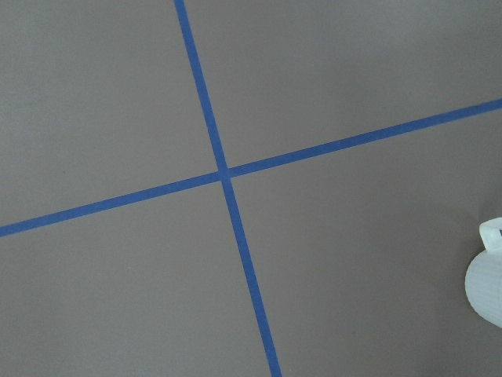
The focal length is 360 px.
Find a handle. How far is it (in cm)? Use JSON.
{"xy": [490, 228], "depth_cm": 33.5}
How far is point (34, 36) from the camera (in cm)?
38.2
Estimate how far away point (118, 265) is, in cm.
36.4
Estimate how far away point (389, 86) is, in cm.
37.1
